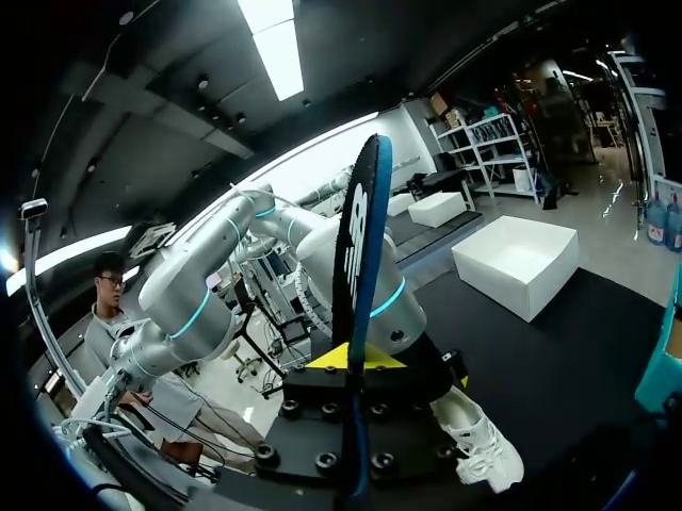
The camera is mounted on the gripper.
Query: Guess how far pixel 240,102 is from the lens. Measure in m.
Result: 2.46
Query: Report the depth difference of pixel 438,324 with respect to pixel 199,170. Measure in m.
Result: -3.12
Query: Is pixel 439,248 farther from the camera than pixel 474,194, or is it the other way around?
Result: pixel 474,194
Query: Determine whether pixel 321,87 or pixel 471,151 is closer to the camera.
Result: pixel 321,87
